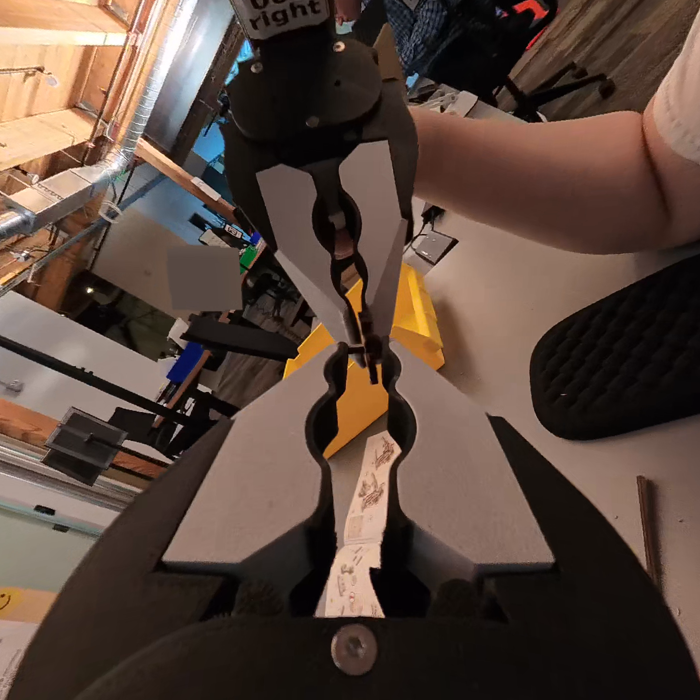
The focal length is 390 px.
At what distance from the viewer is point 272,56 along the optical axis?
0.200 m

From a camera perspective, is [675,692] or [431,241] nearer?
[675,692]

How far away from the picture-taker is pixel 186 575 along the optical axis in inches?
2.43

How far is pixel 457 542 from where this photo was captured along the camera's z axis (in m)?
0.064

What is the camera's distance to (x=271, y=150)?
0.631ft

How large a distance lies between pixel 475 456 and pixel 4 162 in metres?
5.607

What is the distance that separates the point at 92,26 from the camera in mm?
4396

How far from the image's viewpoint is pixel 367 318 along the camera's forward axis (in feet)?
0.543

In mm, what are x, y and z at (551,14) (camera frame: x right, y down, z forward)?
(848, -1385, 1702)

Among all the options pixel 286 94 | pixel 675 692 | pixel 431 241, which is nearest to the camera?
pixel 675 692

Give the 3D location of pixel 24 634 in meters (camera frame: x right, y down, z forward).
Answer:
(-0.300, 0.266, 0.354)

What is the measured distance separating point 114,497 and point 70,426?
2.760 m

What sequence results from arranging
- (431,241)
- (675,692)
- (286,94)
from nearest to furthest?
(675,692), (286,94), (431,241)

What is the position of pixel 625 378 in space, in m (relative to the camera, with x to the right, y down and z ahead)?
(0.208, 0.023, 0.283)

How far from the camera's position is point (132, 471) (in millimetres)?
2375

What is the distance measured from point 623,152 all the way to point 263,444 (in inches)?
13.46

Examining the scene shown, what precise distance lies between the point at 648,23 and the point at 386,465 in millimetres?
2586

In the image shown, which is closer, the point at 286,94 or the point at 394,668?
the point at 394,668

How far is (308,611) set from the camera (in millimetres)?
432

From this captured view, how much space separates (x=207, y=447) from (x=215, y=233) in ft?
13.885

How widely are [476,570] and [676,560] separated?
0.819ft

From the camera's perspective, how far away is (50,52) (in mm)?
4556
